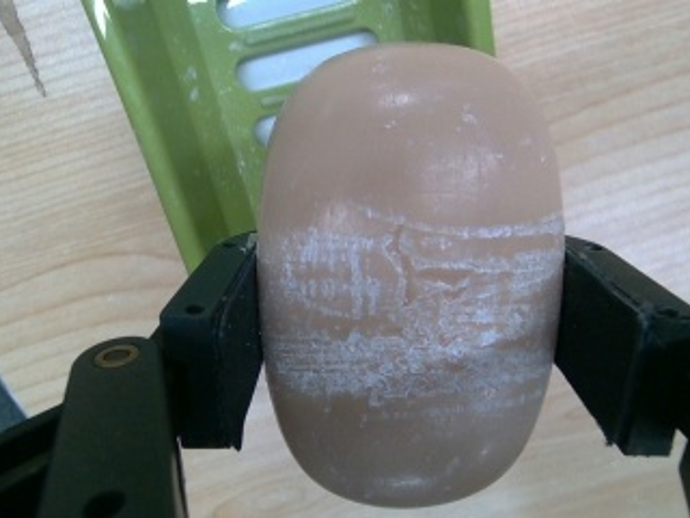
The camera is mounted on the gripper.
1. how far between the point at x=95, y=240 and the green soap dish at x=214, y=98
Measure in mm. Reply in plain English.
About 70mm, straight-line.
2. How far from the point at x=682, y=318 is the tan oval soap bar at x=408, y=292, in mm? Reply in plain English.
About 39mm.
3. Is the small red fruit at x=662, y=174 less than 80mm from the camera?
I don't see the small red fruit anywhere in the frame.
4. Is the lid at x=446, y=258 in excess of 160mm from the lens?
I can't spot any lid.
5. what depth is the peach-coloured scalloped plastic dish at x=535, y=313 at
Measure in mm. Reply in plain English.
This photo doesn't show any peach-coloured scalloped plastic dish.
